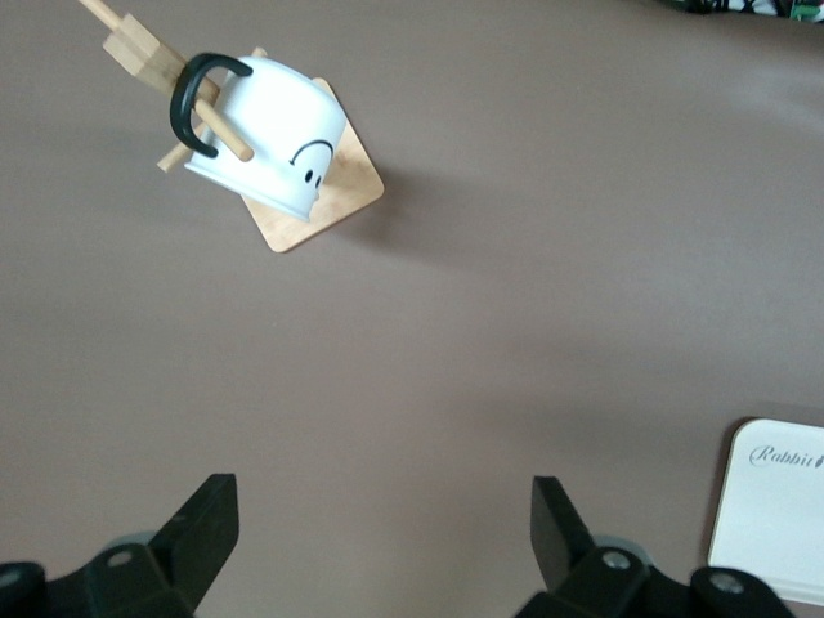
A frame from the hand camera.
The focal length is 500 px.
Q: Does the cup lie on the left-hand or right-hand side of the gripper?
A: With respect to the fingers, the cup is located on the left.
Q: The black handle is the target. How far do I shift sideways and vertically to align?
A: To center the black handle on the tool axis, the gripper moves 12.2 cm to the left and 19.6 cm up.
Q: how far do the fingers have to go forward to get to the black handle
A: The remaining forward travel before the fingers are even with the black handle is 15.0 cm.
Q: Looking at the wrist camera feed, what's the up/down separation between the cup and the gripper's pointing line?
A: In the tool frame, the cup's up/down displacement from the approach line is 17.5 cm up.
